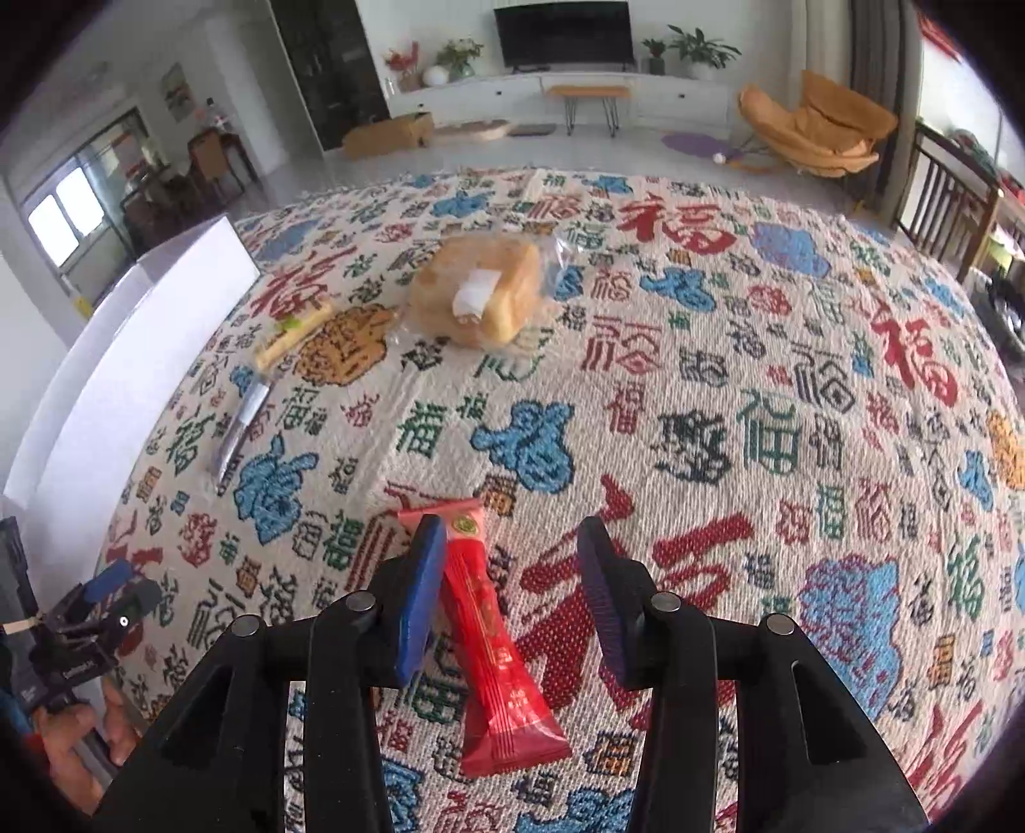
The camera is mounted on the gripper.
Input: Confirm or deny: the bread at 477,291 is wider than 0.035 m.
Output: yes
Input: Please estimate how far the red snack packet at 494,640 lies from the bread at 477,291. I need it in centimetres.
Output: roughly 18.2 cm
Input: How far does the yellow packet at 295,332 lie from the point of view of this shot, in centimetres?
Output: roughly 29.7 cm
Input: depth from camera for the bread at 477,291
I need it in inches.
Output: roughly 8.7 in
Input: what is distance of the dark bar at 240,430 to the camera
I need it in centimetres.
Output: roughly 24.8 cm
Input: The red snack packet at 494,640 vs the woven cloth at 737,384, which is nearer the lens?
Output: the red snack packet
